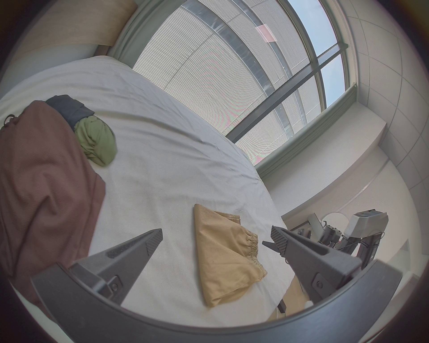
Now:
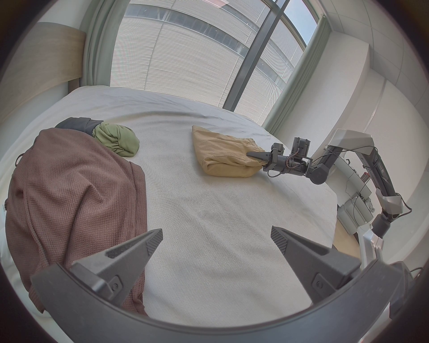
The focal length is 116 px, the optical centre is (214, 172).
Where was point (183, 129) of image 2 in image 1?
[170, 150]
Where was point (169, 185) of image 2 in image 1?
[124, 215]
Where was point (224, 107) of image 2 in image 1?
[227, 136]
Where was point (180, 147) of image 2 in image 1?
[156, 173]
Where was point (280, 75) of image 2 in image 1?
[292, 124]
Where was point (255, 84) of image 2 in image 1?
[265, 126]
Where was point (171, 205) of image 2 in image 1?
[118, 238]
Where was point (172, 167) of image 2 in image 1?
[137, 195]
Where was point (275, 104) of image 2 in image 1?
[276, 151]
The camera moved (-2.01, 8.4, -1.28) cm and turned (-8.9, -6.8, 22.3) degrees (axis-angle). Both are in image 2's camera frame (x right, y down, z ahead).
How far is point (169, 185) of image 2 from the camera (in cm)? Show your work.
Match in image 1: (124, 215)
Lens distortion: too large to triangulate
Depth by eye: about 22.9 cm
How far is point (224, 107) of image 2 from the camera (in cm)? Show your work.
Match in image 1: (227, 136)
Lens distortion: too large to triangulate
Depth by eye: about 140.8 cm
